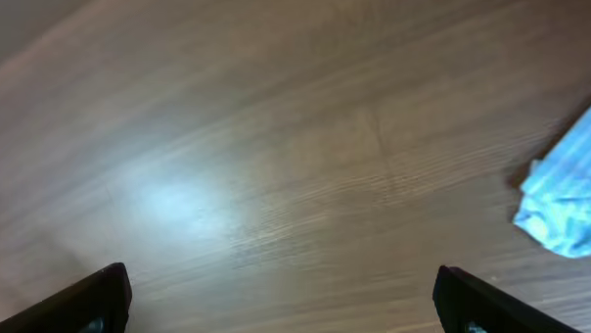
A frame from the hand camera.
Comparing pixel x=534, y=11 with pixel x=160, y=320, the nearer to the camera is pixel x=534, y=11.
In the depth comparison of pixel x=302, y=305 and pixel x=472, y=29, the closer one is pixel x=472, y=29.
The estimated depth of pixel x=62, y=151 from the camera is 17.5 inches.
